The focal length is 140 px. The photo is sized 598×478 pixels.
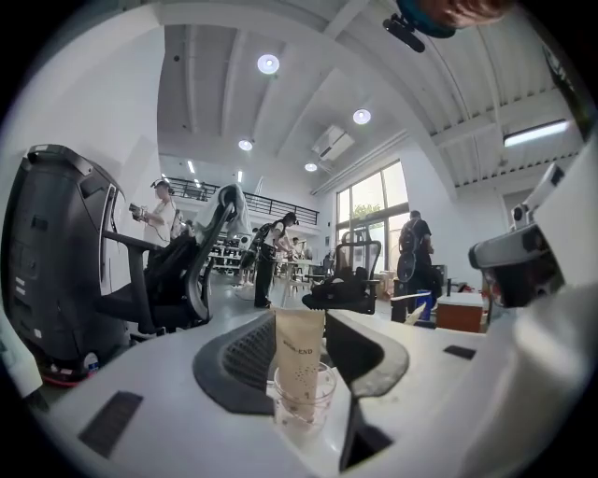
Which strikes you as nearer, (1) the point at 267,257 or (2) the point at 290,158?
(1) the point at 267,257

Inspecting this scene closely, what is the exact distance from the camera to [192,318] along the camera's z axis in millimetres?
483

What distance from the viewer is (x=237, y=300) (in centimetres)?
229.7

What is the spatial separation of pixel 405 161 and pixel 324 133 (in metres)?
2.792

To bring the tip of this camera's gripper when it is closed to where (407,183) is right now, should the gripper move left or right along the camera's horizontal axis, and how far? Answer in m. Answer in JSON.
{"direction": "right", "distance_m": 3.101}

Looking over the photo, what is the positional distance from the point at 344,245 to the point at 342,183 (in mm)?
4963

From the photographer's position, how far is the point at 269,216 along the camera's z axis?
583.7cm

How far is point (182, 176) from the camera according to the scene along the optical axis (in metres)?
5.277

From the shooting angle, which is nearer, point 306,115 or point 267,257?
point 267,257

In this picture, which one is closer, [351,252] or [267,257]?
[351,252]

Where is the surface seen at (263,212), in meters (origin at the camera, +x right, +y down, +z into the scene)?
(-1.586, -1.176, 5.829)

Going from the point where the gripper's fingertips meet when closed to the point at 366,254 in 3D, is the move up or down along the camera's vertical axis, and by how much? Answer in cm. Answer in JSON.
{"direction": "down", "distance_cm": 9.2}

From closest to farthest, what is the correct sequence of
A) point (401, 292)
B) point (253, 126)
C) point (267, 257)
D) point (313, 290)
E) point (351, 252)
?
point (313, 290)
point (351, 252)
point (267, 257)
point (401, 292)
point (253, 126)

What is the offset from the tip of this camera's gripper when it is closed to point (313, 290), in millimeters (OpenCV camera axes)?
(107, 393, 1079)

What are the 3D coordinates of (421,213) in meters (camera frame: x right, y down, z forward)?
(3.163, -0.695, 2.970)

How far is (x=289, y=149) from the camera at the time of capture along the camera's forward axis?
553.4cm

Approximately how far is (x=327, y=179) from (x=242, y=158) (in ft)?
13.105

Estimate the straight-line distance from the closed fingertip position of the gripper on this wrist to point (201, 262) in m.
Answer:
0.675

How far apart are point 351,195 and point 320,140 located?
243.6 centimetres

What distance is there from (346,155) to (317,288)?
5703mm

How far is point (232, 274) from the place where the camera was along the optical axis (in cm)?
508.3

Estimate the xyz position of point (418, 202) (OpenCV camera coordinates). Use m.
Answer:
(3.162, -1.019, 3.072)

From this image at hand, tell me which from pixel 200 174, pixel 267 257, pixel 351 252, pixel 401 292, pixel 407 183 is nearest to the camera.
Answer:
pixel 351 252

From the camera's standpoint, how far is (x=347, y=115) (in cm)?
360.8

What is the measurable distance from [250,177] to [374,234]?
5797 millimetres

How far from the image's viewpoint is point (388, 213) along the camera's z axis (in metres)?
4.009

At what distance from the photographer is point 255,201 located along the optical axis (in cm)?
587.1
